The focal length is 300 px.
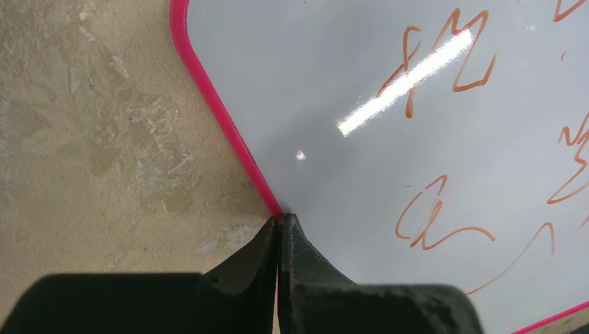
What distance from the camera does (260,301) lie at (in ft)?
0.217

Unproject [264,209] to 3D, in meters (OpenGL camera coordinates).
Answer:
(-0.017, -0.019, -0.147)

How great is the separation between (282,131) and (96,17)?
7.8cm

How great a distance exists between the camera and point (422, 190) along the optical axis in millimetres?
155

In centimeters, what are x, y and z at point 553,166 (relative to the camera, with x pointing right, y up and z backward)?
(13.9, 0.2, -16.1)

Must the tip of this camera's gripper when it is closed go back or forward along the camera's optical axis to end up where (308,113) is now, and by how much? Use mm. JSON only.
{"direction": "back", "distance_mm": 20}

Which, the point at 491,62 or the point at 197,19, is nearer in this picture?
the point at 197,19

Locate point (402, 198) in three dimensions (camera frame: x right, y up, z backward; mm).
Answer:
(54, -15, -155)

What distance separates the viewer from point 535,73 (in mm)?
135

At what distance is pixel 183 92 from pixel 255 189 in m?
0.053

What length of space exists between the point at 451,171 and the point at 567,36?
75mm

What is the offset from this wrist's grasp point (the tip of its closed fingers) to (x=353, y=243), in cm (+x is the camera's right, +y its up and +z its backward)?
(3.7, -1.6, -1.5)

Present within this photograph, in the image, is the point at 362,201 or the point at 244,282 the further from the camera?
the point at 362,201

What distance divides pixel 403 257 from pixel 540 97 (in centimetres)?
10.6

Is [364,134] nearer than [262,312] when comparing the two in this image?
No

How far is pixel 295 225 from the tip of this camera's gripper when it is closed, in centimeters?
1.9

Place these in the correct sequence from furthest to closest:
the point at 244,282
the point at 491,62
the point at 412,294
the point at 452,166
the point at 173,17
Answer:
the point at 452,166 > the point at 491,62 > the point at 173,17 > the point at 244,282 > the point at 412,294

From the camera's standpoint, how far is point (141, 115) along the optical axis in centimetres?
11.9

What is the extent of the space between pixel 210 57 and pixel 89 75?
4.5 centimetres

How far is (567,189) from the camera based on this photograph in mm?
170

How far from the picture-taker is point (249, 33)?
0.364ft

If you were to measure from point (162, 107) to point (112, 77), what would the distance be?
0.79 inches

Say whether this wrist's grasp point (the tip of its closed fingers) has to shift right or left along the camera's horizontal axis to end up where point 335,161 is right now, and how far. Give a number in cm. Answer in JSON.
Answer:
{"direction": "right", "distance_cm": 2.5}

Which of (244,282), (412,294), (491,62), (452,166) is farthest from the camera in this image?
(452,166)

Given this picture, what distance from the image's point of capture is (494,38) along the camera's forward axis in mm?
125

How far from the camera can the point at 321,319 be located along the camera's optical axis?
0.031 meters

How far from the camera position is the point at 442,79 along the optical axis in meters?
0.130
